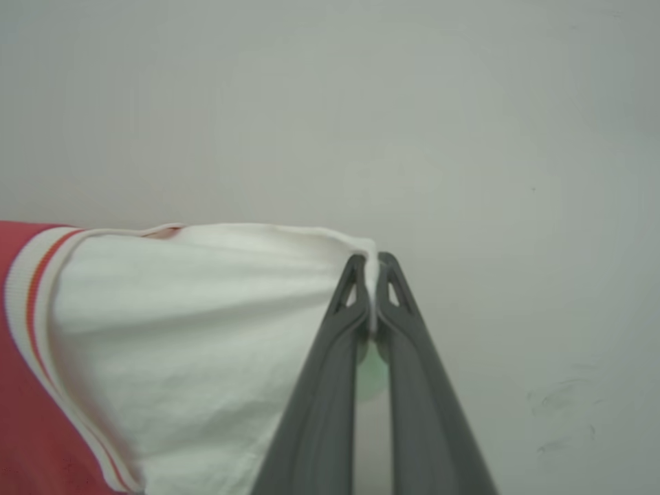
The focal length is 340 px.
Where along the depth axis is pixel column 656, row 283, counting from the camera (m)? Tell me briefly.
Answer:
The depth of pixel column 656, row 283 is 0.352 m.
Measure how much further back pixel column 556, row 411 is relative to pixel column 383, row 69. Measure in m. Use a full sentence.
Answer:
Depth-wise, pixel column 556, row 411 exceeds pixel column 383, row 69 by 0.122 m.
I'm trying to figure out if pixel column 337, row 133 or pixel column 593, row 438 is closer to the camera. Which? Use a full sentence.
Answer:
Of the two, pixel column 337, row 133 and pixel column 593, row 438, the one nearest the camera is pixel column 337, row 133.
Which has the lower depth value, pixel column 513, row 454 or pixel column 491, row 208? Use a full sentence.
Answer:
Pixel column 513, row 454 and pixel column 491, row 208 differ in depth, and the closer of them is pixel column 491, row 208.
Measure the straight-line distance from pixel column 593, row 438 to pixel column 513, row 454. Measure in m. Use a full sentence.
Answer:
In the real scene, pixel column 593, row 438 and pixel column 513, row 454 are separated by 0.121 m, point to point.
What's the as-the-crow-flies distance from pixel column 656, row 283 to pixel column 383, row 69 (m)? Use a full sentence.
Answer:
The vector from pixel column 656, row 283 to pixel column 383, row 69 has a length of 0.406 m.
